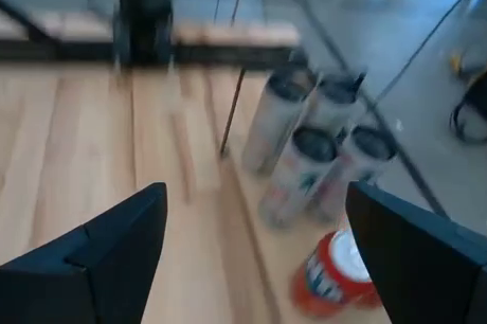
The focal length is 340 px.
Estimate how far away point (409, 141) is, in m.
2.02
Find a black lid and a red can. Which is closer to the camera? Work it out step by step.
Black lid: pixel (314, 144), depth ≈ 37.7 cm
Red can: pixel (331, 283), depth ≈ 33.2 cm
Compare the depths: 33.2 < 37.7
Closer to the camera: red can
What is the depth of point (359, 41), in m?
2.74
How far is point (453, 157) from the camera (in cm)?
199.8
